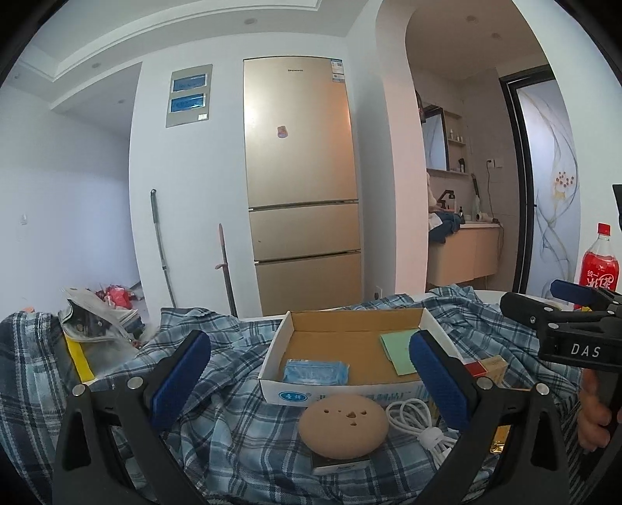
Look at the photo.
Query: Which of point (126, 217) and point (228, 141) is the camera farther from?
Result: Point (126, 217)
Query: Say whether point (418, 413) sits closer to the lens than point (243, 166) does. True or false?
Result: True
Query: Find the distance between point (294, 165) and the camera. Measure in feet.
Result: Approximately 3.4 feet
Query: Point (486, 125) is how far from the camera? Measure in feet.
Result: Approximately 4.8 feet
